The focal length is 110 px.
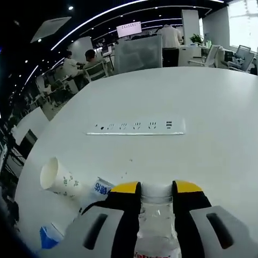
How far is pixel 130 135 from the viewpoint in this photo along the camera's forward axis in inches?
11.64

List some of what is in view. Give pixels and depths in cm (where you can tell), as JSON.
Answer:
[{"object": "paper cup", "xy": [58, 177]}, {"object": "clear plastic bottle", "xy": [156, 236]}, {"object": "round white table", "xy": [231, 134], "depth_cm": 19.0}, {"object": "white power strip", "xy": [136, 126], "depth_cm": 31.1}]

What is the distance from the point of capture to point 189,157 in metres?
0.197

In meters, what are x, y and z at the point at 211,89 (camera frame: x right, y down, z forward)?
(0.315, -0.163, 0.343)

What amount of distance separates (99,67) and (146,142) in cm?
271.4

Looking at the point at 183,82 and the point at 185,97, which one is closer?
the point at 185,97

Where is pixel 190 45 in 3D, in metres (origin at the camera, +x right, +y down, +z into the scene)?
(1.359, -2.113, 1.945)

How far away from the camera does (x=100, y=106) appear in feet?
1.574

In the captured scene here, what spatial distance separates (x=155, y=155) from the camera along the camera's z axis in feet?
0.754

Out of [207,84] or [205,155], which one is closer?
[205,155]

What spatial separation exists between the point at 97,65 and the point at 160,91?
8.215ft

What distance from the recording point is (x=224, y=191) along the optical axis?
12.2 cm

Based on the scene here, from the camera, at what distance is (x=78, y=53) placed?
4.005 m

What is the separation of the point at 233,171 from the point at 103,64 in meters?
2.893

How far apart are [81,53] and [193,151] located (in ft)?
18.788

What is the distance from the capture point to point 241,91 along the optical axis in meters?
0.283

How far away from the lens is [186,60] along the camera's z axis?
2.079 meters

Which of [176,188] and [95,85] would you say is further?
[95,85]
